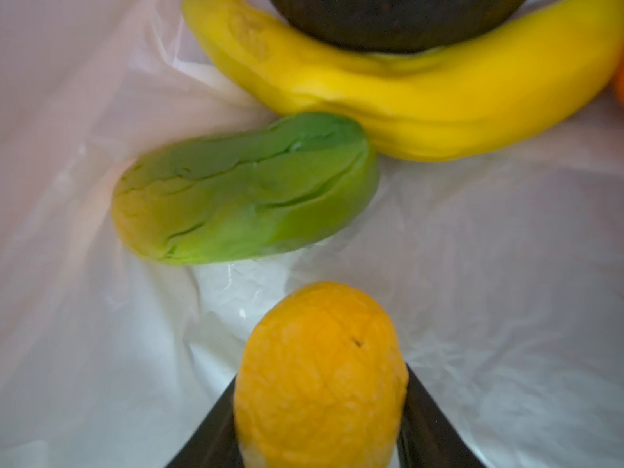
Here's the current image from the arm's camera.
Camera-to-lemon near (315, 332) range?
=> 2.8 inches.
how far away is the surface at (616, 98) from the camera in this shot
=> 3.0 inches.
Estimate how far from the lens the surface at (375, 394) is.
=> 2.7 inches.
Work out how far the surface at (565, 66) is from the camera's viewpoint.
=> 2.7 inches.
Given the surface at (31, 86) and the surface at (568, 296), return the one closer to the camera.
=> The surface at (568, 296).
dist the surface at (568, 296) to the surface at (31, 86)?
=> 13.9 inches.
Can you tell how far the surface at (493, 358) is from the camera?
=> 3.7 inches.
